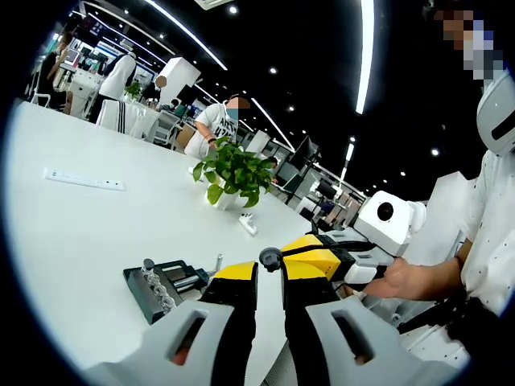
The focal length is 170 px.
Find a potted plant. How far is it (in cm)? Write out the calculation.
Position in the image: (235, 172)
Endpoints: (216, 207), (246, 152)
Size in the image = √((246 − 216)² + (207 − 152)²) = 63 px
Physical size ≈ 27.1 cm
Depth = focal length × physical size ÷ size in the image = 170 × 27.1 ÷ 63 = 73.1 cm
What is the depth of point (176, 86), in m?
4.52
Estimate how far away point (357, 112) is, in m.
2.26
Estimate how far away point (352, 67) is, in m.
1.81
